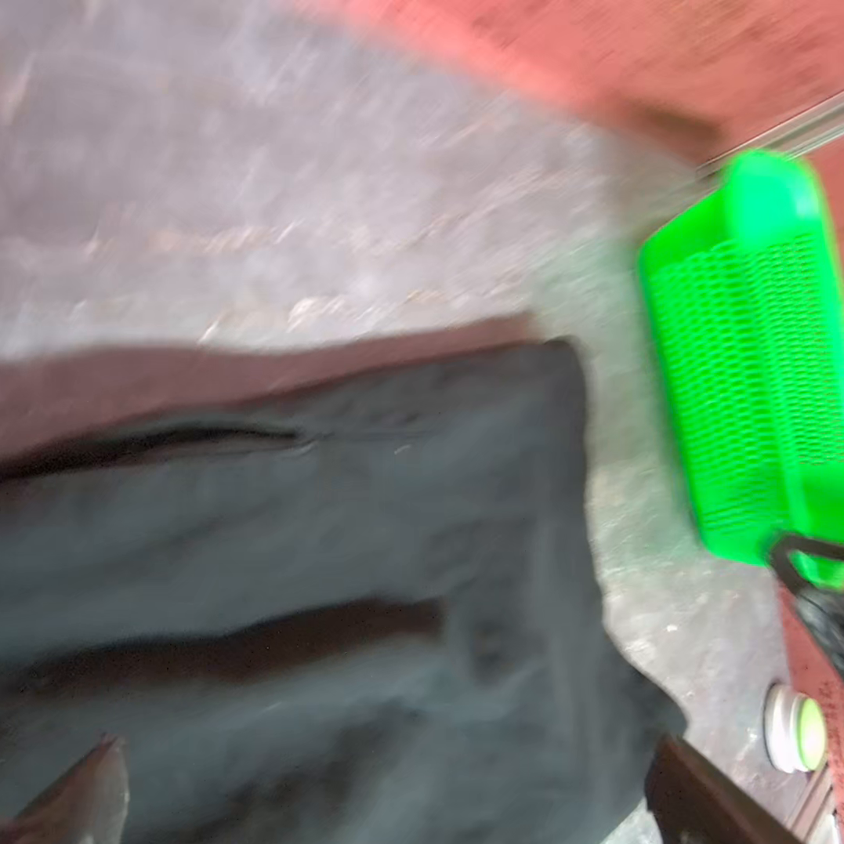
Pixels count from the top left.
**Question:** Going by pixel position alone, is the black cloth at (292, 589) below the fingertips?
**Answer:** no

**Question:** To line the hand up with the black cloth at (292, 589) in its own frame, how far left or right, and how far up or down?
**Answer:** 39 millimetres to the left / 61 millimetres down

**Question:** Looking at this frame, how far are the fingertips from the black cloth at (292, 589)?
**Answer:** 143 millimetres

